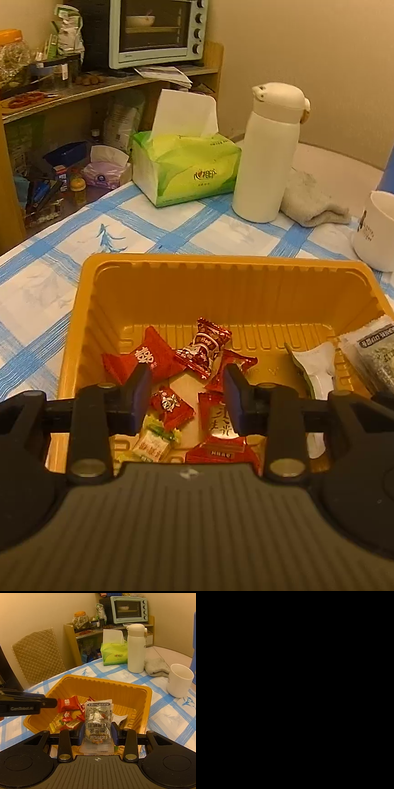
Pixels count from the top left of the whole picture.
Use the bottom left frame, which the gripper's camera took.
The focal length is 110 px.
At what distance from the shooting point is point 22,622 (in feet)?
2.634

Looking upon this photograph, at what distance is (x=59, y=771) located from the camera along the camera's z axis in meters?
0.042

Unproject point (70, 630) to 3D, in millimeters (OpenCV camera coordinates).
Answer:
(-228, -506, 826)

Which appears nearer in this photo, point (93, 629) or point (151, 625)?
point (93, 629)

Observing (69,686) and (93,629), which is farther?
(93,629)

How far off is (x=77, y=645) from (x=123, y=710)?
73.3 cm

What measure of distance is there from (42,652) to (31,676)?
256mm

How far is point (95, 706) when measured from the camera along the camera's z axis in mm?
155

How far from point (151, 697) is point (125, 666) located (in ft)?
0.852

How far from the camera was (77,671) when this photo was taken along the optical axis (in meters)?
0.500

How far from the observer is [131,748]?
0.064 metres

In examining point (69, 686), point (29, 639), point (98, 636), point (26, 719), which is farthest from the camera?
point (98, 636)

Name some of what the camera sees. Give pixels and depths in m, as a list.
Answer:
- orange plastic tray (148, 696): 0.240 m

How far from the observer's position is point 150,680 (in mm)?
382

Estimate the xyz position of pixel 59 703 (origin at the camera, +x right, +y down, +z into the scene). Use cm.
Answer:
(-11.7, 3.8, 32.7)

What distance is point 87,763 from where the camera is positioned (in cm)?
5.1

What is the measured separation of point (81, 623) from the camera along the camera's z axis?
0.912 m

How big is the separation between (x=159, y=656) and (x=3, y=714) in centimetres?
63.6
